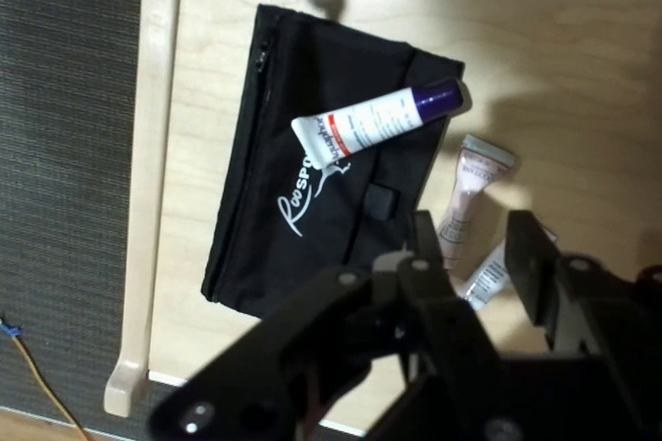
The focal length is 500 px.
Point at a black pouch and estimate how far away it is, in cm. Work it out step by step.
Pixel: (308, 220)
Endpoints: (232, 151), (416, 203)
Span in the image = sqrt((416 - 232)**2 + (203 - 151)**2) = 191 px
Real span ~ 9.9 cm
Depth = focal length * real span / span in the image = 500 * 9.9 / 191 = 25.9 cm
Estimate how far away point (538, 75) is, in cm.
24.7
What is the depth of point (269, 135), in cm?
24.9
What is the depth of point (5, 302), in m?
1.239
